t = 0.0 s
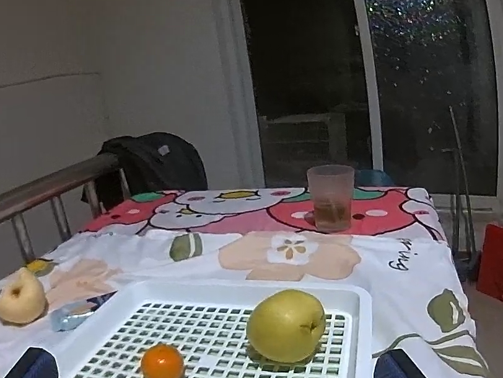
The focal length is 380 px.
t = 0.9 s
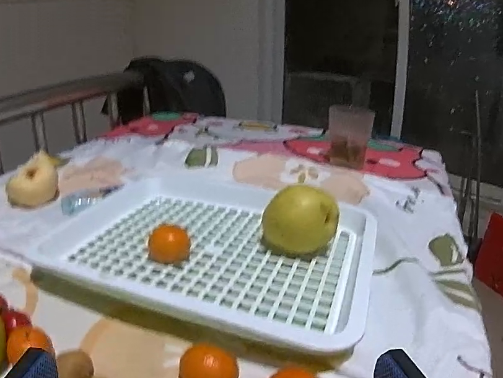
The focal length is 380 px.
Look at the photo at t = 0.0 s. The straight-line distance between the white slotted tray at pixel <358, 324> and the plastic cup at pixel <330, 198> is 335 millimeters.
